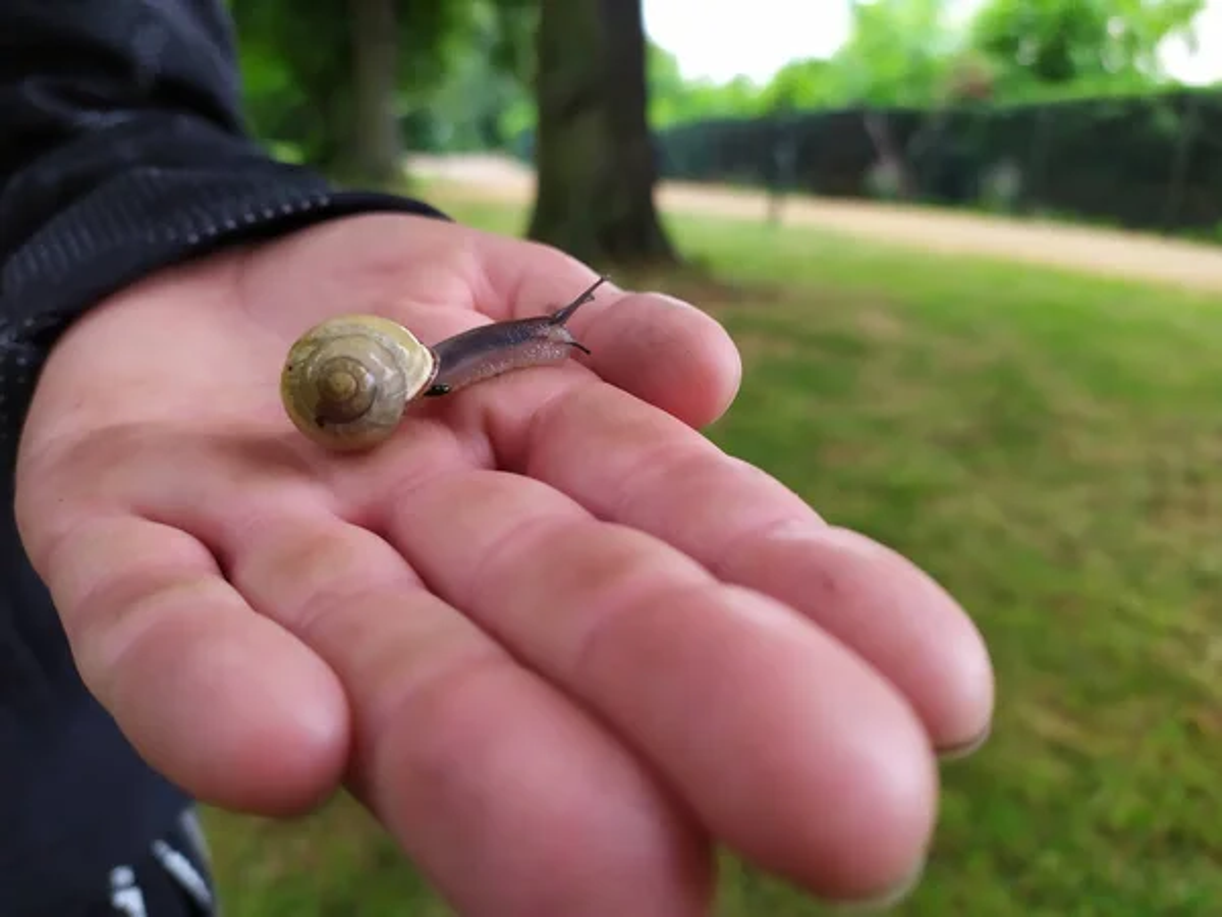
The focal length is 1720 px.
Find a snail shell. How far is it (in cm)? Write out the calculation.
Position in the image: (355, 380)
Endpoints: (286, 410), (428, 347)
Size in the image = sqrt((428 - 286)^2 + (410 - 347)^2) = 155 px
True size: about 1.9 cm
Distance = focal length * true size / size in the image = 1720 * 1.9 / 155 = 21.1 cm
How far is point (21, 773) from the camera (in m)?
0.226
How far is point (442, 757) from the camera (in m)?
0.144
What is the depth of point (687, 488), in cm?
17.4
